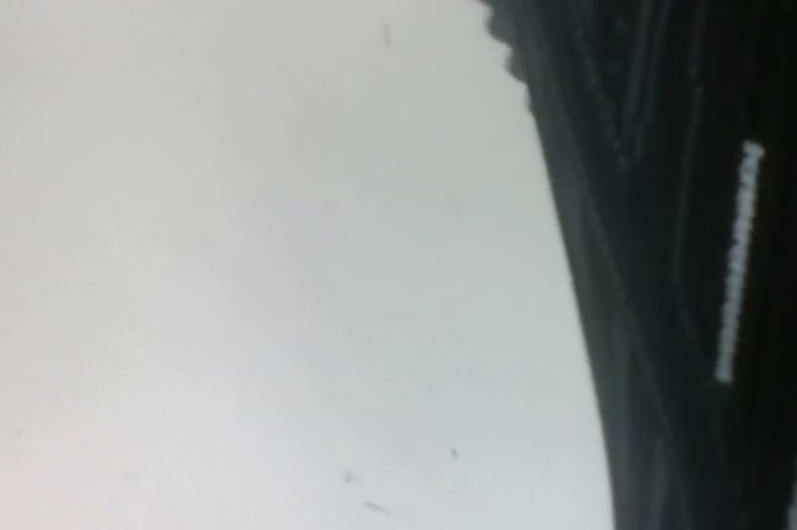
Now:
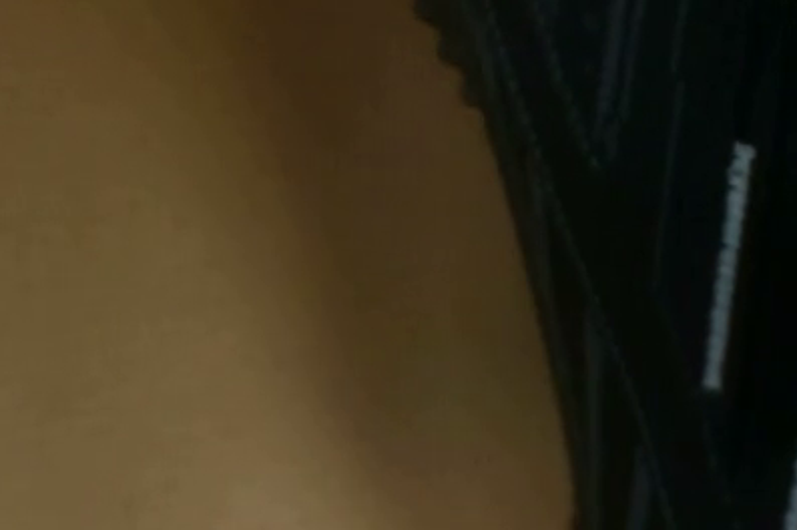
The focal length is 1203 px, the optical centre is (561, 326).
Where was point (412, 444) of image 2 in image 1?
out of view
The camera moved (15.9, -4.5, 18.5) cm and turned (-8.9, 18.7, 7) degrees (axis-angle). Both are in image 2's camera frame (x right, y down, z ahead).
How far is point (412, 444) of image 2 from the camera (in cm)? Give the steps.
Same point in image 1: out of view, so can't triangulate
Depth by eye ≈ 25.2 cm
